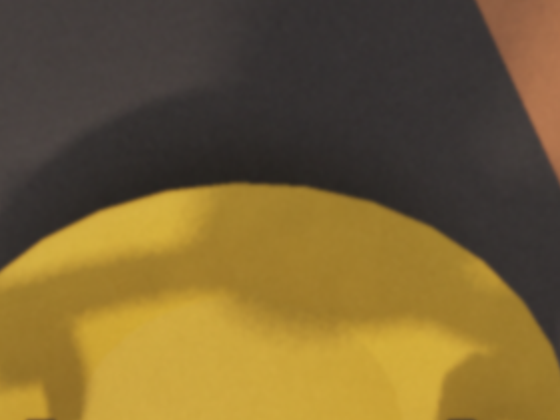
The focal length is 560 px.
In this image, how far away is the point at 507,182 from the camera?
0.144 metres

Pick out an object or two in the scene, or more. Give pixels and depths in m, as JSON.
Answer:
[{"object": "plate", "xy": [242, 381], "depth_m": 0.149}]

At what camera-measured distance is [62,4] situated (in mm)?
117

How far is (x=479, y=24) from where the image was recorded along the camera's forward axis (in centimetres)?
13.1

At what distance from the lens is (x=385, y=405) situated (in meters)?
0.156

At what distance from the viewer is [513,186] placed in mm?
144

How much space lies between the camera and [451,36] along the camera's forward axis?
0.131m
